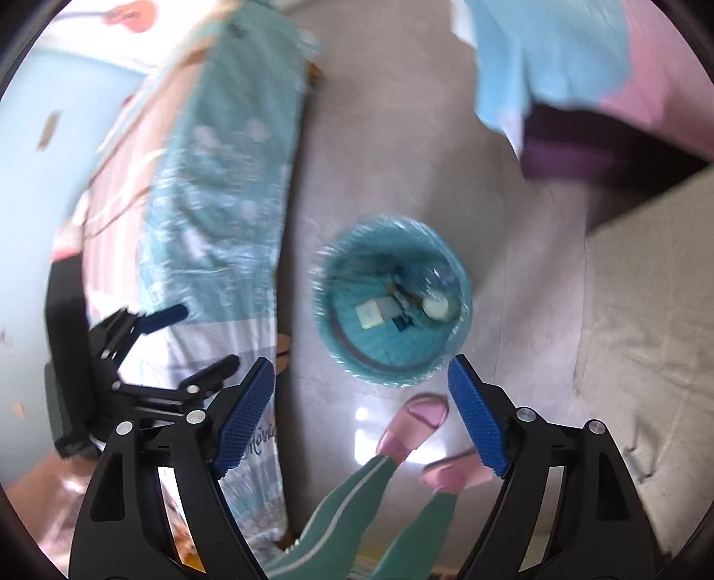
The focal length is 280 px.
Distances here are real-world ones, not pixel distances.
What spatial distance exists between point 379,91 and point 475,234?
513mm

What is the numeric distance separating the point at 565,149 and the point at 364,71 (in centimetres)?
67.6

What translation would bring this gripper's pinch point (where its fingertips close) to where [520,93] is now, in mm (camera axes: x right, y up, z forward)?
(173, 257, 73)

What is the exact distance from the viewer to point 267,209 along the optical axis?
1.994 feet

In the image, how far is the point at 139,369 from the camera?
1.314 ft

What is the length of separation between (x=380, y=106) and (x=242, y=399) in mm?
811

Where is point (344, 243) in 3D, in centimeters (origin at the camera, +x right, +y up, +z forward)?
(-2.6, 7.7, 41.6)

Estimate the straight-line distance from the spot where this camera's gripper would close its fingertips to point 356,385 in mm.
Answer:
617

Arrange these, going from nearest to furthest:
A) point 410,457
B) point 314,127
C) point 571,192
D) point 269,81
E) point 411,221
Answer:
point 411,221
point 571,192
point 269,81
point 410,457
point 314,127

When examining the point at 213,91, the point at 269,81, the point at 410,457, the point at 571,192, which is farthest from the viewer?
the point at 410,457

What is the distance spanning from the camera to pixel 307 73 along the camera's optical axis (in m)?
0.631

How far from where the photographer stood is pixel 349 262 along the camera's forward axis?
0.462 meters

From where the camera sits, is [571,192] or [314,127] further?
[314,127]

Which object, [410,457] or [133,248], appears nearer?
[133,248]

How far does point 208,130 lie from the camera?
0.420m

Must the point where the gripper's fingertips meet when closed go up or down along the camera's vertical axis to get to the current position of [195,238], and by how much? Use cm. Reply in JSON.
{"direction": "up", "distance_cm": 14.2}

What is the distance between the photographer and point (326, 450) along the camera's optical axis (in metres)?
0.763

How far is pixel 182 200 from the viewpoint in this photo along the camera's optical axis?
1.342 feet

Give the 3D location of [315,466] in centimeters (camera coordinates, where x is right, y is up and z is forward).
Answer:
(-15.6, -58.3, 78.5)

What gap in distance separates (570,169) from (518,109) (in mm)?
300

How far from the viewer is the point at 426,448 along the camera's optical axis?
2.060 ft

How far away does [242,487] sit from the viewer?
1.762ft

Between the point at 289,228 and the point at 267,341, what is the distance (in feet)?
1.135

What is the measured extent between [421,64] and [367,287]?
69.3 cm

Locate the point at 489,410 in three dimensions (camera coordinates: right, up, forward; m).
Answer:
(0.045, -0.041, 0.082)

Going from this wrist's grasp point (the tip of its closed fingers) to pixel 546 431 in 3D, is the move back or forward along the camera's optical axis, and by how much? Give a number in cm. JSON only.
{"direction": "back", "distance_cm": 6.3}

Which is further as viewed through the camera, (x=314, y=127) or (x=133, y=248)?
(x=314, y=127)
